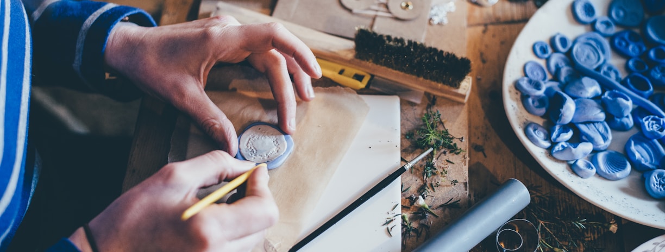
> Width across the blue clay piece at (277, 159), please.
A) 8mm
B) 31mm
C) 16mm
B)
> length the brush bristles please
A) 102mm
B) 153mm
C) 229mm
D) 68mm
A)
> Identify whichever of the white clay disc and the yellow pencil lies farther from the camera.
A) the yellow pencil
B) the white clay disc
B)
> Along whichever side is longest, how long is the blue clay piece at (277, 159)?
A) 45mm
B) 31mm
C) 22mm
A)
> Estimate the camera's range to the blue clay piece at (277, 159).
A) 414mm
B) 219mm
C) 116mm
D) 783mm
A)
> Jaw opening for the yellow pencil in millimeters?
6mm.
